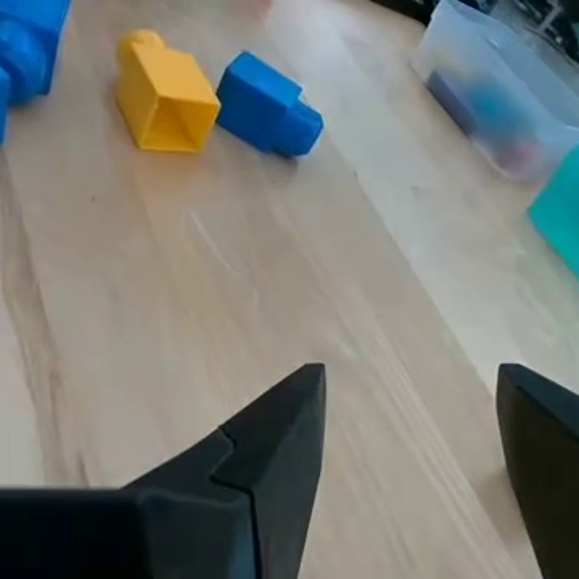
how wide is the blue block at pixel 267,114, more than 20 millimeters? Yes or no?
yes
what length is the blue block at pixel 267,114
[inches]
2.3 inches
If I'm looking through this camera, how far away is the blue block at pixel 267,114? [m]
0.277 meters
